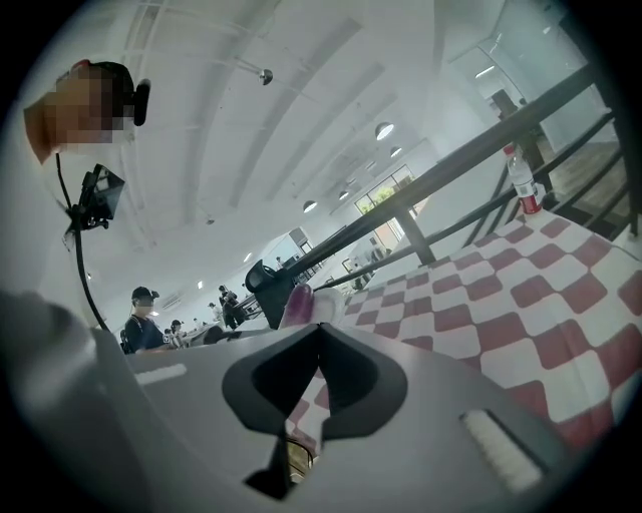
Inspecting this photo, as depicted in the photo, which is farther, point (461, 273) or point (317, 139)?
point (317, 139)

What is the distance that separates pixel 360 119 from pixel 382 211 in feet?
16.422

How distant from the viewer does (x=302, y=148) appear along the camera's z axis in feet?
12.816

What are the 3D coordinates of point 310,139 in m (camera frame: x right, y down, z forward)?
(-0.299, -3.211, 3.738)

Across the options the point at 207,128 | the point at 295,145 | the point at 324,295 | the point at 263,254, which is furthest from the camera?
the point at 263,254

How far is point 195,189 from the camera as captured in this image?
2.848 meters

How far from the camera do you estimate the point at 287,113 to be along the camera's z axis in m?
2.658

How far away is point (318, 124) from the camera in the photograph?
132.13 inches

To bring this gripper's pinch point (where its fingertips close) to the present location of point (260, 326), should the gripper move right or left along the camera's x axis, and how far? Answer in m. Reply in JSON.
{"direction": "left", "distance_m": 0.556}

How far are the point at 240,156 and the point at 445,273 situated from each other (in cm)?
422.9

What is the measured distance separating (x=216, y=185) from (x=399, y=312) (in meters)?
4.470

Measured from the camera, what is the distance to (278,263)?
564.8cm

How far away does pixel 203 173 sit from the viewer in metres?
2.672

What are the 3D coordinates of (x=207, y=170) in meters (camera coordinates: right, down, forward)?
(-2.556, -1.836, 2.696)

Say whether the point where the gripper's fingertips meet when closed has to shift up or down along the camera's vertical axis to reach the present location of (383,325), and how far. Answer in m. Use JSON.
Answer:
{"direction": "down", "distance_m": 0.174}

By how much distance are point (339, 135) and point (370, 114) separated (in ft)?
3.916

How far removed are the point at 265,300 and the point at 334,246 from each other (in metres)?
0.705

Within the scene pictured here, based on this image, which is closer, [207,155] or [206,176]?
[207,155]

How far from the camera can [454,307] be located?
29.1 cm

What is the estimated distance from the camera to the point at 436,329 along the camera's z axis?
0.926ft

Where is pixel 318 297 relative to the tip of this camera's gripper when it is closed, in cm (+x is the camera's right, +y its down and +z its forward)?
(0.2, 3.9, 19.8)

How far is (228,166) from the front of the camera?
3038 millimetres

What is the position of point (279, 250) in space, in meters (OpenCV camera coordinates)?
(-1.637, -0.056, 5.850)

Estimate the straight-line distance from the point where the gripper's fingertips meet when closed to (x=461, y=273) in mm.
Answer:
499

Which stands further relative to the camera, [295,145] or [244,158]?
[295,145]

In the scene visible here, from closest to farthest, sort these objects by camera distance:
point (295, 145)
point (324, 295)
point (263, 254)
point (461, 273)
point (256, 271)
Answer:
1. point (324, 295)
2. point (461, 273)
3. point (256, 271)
4. point (295, 145)
5. point (263, 254)

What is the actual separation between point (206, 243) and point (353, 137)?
19.133ft
